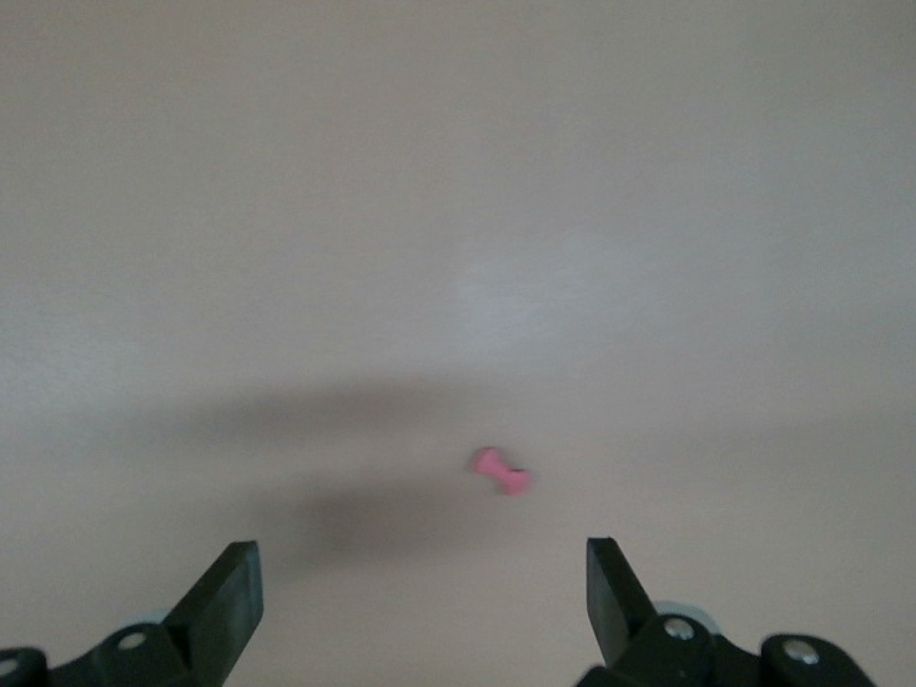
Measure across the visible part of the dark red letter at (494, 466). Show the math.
Physical span ≈ 3.6 cm
Edge pixels: (476, 452), (524, 489)
Apparent span = √((524 - 476)² + (489 - 452)²) = 61 px
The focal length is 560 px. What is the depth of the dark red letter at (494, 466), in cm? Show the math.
Depth = focal length · physical span / apparent span = 560 · 3.6 / 61 = 33.0 cm
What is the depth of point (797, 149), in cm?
34.5
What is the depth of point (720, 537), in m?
0.342
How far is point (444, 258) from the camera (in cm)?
34.0
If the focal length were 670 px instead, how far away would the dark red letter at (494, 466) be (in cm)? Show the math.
Depth = focal length · physical span / apparent span = 670 · 3.6 / 61 = 39.5 cm
